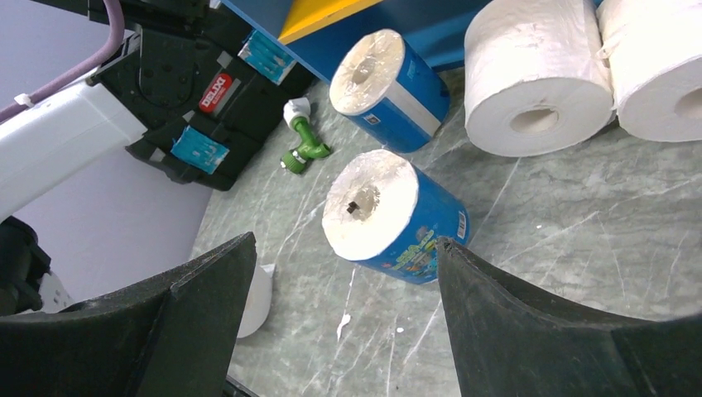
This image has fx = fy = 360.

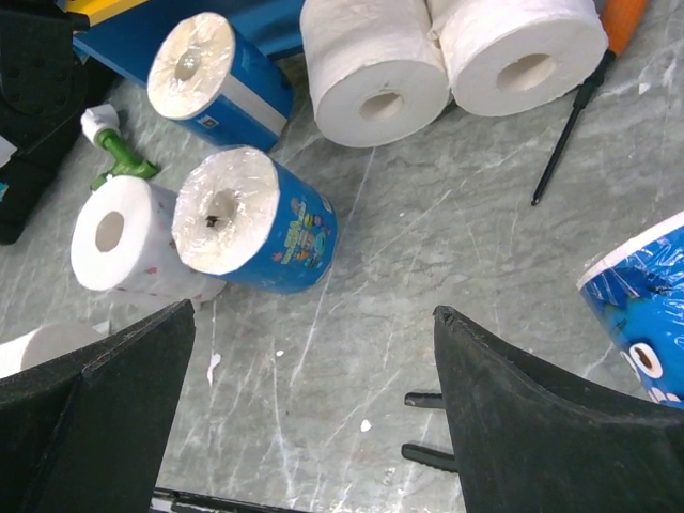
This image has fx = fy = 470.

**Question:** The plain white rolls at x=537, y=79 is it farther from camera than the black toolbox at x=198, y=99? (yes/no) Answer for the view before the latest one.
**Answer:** No.

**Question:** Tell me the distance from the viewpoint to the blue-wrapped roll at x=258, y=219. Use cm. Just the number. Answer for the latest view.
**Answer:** 35.2

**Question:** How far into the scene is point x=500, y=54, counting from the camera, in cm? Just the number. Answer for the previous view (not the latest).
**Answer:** 28.0

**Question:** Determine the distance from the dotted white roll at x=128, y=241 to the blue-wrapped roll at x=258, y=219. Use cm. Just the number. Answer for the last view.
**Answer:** 13.3

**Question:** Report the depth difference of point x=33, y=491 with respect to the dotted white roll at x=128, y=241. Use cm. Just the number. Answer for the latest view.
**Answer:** -33.1

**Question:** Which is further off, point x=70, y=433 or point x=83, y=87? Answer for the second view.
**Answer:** point x=83, y=87

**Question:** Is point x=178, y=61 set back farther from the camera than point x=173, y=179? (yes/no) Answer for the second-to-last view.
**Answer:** No.

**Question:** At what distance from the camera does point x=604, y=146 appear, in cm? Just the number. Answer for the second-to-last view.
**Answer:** 30.7

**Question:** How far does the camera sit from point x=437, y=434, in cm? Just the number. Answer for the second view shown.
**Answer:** 35.8

